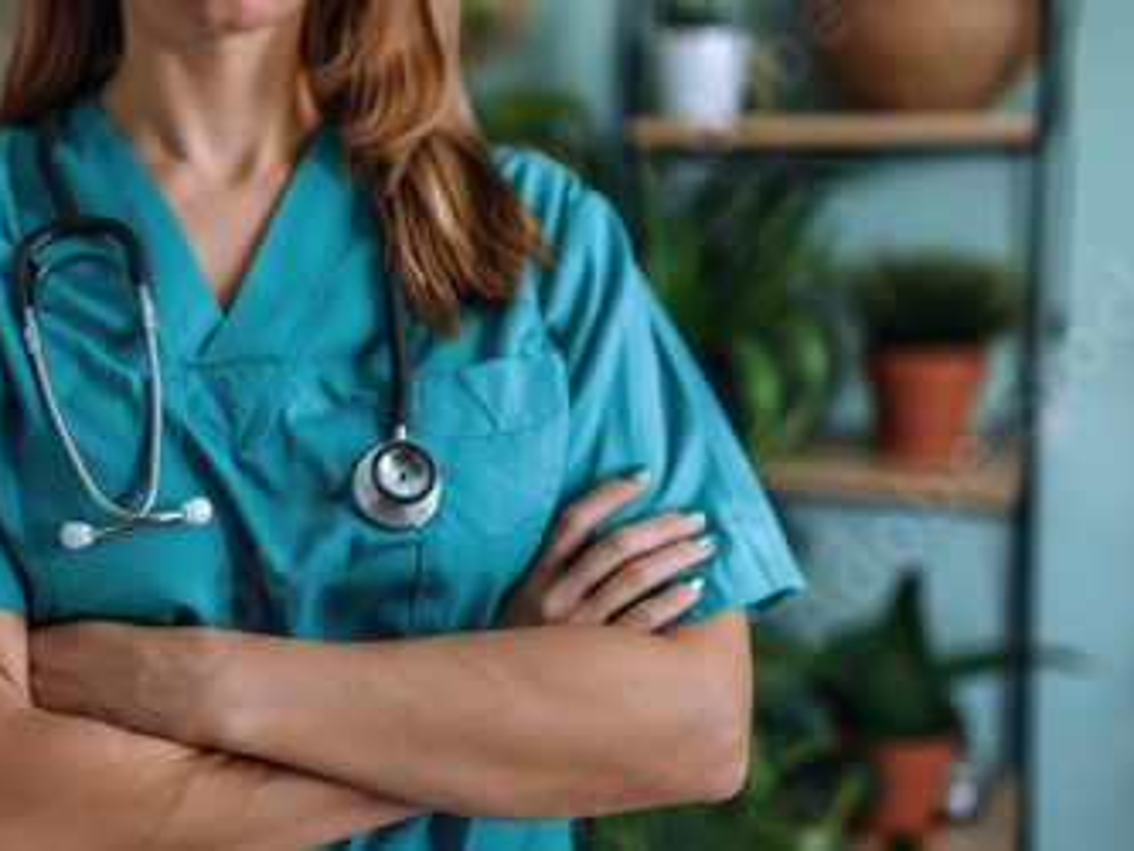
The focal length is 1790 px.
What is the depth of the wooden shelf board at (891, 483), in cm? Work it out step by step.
Opposite edges: (762, 467), (1019, 482)
Actual size ≈ 18.1 cm
Size in the image = √((1019 - 762)² + (482 - 467)²) = 257 px
Distance = focal length × actual size / size in the image = 1790 × 18.1 / 257 = 126.1 cm
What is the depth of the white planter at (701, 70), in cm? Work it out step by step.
Opposite edges: (700, 25), (700, 128)
Actual size ≈ 7.5 cm
Size in the image = 128 - 25 = 103 px
Distance = focal length × actual size / size in the image = 1790 × 7.5 / 103 = 130.3 cm
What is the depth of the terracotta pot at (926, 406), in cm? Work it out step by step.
Opposite edges: (926, 344), (926, 469)
Actual size ≈ 8.6 cm
Size in the image = 469 - 344 = 125 px
Distance = focal length × actual size / size in the image = 1790 × 8.6 / 125 = 123.2 cm
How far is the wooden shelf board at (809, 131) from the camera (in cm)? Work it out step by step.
Opposite edges: (629, 131), (1037, 131)
Actual size ≈ 27.9 cm
Size in the image = 1037 - 629 = 408 px
Distance = focal length × actual size / size in the image = 1790 × 27.9 / 408 = 122.4 cm
